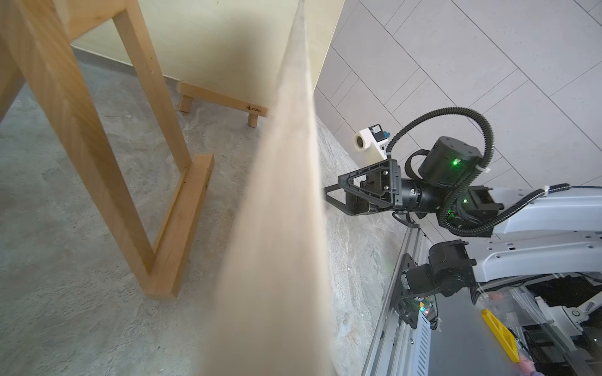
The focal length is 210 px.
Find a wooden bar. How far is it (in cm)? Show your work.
Location: (178, 226)
Endpoints: (157, 298), (198, 154)
Size in the image = sqrt((198 - 157)^2 + (298 - 154)^2) = 150 px
Physical size ≈ 17.7 cm
Distance from the camera = focal length * physical size / size in the image = 210 * 17.7 / 150 = 24.8 cm
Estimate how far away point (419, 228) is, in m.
0.729
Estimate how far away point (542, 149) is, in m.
0.540
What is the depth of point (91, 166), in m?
0.124
